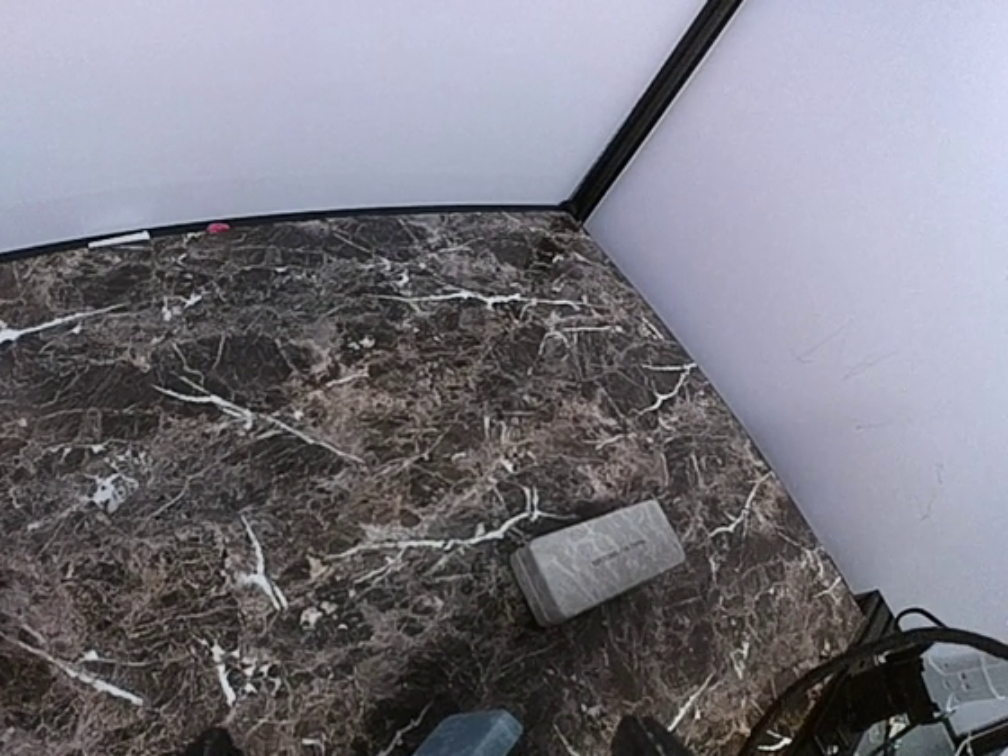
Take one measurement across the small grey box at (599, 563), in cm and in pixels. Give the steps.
Real size ≈ 6.3 cm
Edge pixels: (579, 523), (615, 594)
Apparent size = √((615 - 579)² + (594 - 523)²) = 80 px
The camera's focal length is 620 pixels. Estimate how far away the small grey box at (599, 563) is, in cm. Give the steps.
Depth = focal length · real size / apparent size = 620 · 6.3 / 80 = 48.8 cm
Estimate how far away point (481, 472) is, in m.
0.514
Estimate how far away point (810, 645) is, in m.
0.554
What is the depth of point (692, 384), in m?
0.731
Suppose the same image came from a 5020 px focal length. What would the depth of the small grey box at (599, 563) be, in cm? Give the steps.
Depth = focal length · real size / apparent size = 5020 · 6.3 / 80 = 395.3 cm
